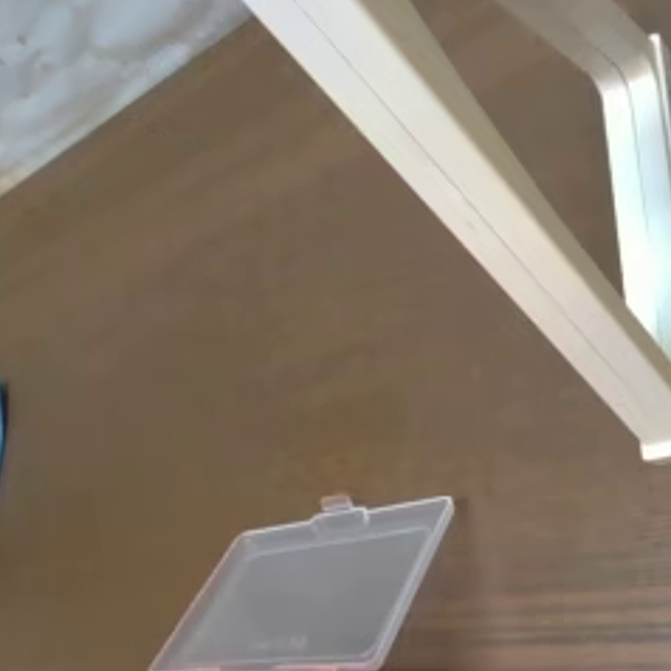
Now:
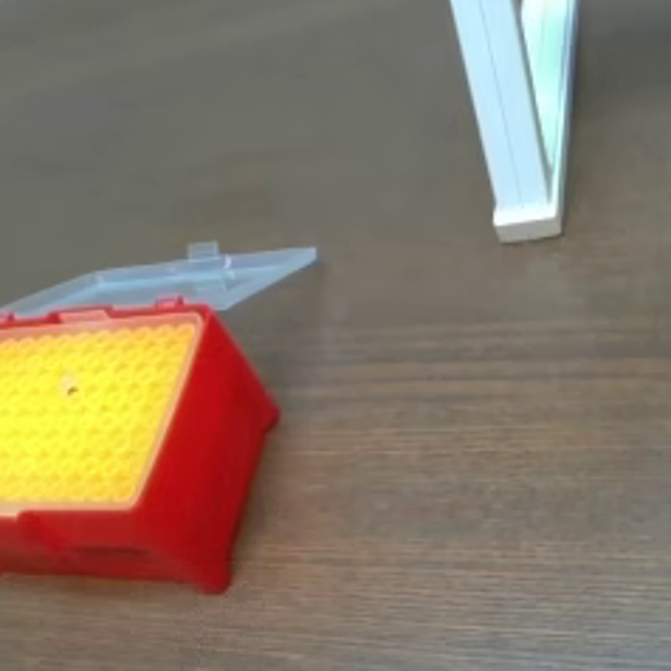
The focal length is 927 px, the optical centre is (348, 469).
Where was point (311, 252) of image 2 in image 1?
[447, 503]
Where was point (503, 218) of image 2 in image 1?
[653, 452]
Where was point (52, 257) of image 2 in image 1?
[197, 500]
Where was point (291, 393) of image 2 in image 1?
out of view
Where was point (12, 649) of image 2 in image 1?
out of view
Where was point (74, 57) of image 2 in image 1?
[148, 228]
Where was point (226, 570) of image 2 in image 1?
out of view
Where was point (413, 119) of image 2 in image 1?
hidden
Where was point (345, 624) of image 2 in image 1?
out of view
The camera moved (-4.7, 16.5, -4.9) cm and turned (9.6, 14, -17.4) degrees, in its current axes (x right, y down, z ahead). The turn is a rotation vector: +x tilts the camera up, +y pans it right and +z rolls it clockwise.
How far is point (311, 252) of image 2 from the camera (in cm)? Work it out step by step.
Match in image 1: (447, 503)
Lens distortion: small
Corrected for the turn = (447, 503) rotated by (-9.6, -14, 17.4) degrees = (183, 654)
Parallax in y = 654 - 252 = 402 px
Pixels from centre = 654 - 469 = 185 px
Depth = (focal length * move down - pixels from centre * move ahead) / parallax = (927 * 16.5 - 185 * (-4.9)) / 402 = (15295.5 - (-906.5)) / 402 = 16202 / 402 = 40.3 cm
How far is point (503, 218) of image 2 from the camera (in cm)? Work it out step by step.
Match in image 1: (653, 452)
Lens distortion: small
Corrected for the turn = (653, 452) rotated by (-9.6, -14, 17.4) degrees = (391, 660)
Parallax in y = 660 - 218 = 442 px
Pixels from centre = 660 - 469 = 191 px
Depth = (focal length * move down - pixels from centre * move ahead) / parallax = (927 * 16.5 - 191 * (-4.9)) / 442 = (15295.5 - (-935.9)) / 442 = 16231.4 / 442 = 36.7 cm
